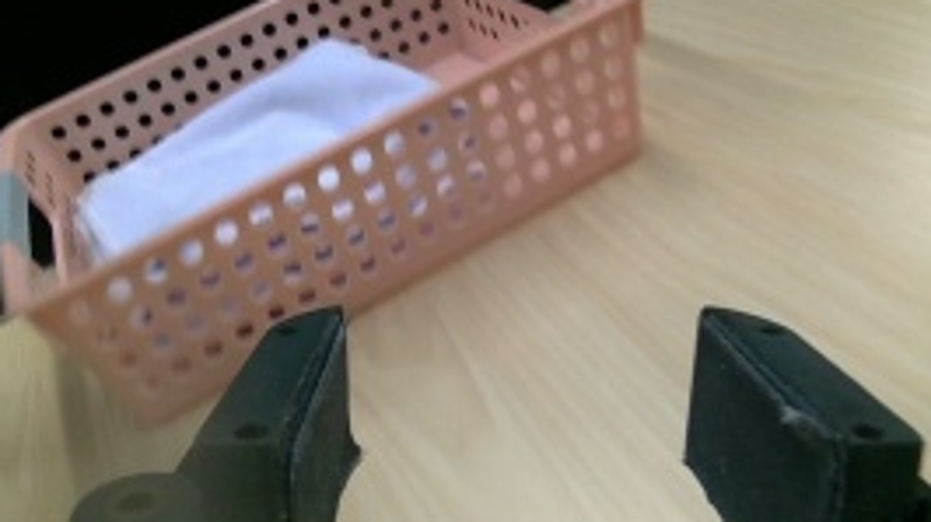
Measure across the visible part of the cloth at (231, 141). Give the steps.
Physical size ≈ 19.1 cm
Opposite edges: (81, 219), (389, 60)
Apparent size = √((389 − 81)² + (219 − 60)²) = 347 px
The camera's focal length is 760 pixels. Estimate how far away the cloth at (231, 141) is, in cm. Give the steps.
Distance from the camera = focal length × physical size ÷ apparent size = 760 × 19.1 ÷ 347 = 41.8 cm
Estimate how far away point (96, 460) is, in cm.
32.7
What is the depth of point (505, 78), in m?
0.31
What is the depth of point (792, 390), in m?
0.08
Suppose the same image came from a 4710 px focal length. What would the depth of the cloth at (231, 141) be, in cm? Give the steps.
Distance from the camera = focal length × physical size ÷ apparent size = 4710 × 19.1 ÷ 347 = 259.3 cm
